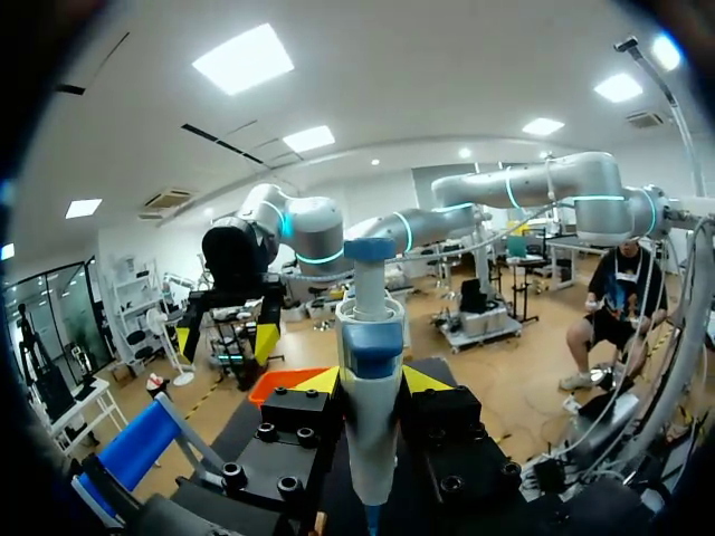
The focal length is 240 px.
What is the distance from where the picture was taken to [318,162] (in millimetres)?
3477

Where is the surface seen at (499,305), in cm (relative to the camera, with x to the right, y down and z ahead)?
(129.4, 25.7, 208.5)

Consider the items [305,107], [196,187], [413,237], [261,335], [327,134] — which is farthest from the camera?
[196,187]

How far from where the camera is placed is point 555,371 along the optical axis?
4.375 ft

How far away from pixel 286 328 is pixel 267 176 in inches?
100.40

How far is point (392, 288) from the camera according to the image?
6.102 feet

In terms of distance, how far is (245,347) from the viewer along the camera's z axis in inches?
95.58

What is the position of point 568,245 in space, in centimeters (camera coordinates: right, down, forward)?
(267.5, -46.2, 233.0)

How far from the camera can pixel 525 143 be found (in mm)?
3211

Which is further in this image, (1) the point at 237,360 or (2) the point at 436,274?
(2) the point at 436,274

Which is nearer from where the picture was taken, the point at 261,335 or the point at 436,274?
the point at 261,335

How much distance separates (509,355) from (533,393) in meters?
0.543

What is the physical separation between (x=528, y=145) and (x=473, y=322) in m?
3.997

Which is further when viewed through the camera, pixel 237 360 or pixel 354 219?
pixel 354 219

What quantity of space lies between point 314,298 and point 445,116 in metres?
3.556

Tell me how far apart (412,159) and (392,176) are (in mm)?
836

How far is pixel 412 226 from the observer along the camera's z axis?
20.59 inches

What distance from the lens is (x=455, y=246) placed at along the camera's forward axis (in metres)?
3.737

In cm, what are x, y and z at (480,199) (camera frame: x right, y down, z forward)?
(27.0, -19.3, 50.4)

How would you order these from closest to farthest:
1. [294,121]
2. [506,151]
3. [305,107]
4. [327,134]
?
[305,107] < [294,121] < [327,134] < [506,151]

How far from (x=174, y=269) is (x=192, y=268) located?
59.1 centimetres

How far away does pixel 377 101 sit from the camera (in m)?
2.013

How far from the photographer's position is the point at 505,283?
3.525m
